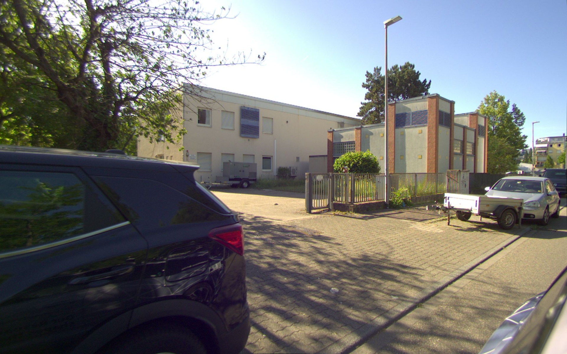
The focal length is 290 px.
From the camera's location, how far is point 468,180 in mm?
15779

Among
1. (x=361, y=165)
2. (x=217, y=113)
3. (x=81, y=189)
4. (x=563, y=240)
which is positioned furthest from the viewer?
(x=217, y=113)

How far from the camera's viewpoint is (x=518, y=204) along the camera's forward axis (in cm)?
840

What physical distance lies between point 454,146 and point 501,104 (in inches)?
1295

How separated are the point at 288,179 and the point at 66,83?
2555 cm

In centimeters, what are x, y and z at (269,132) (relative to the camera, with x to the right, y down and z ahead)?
(-99, -397, 2911)

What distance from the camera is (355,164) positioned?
1813 centimetres

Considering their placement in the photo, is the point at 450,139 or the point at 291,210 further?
the point at 450,139

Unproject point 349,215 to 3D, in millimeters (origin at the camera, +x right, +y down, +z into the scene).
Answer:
(2166, 1257, 9045)

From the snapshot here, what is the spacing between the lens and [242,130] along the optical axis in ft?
87.5

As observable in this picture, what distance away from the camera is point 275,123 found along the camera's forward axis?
29.4 meters

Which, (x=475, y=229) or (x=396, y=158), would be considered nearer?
(x=475, y=229)

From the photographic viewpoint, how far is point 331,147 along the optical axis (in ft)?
80.9

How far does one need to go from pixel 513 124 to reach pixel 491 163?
2067cm

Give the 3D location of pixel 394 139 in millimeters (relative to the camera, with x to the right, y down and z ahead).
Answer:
(8048, -2322, 20467)

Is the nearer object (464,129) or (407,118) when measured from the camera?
(407,118)

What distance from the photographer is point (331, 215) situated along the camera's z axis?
905cm

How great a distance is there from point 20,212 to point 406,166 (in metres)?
20.9

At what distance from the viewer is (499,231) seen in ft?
25.0

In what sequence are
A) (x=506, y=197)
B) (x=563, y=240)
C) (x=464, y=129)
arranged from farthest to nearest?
1. (x=464, y=129)
2. (x=506, y=197)
3. (x=563, y=240)

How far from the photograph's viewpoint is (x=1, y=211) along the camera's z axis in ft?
5.35

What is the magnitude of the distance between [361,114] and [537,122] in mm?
18887

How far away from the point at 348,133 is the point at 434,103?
668 cm
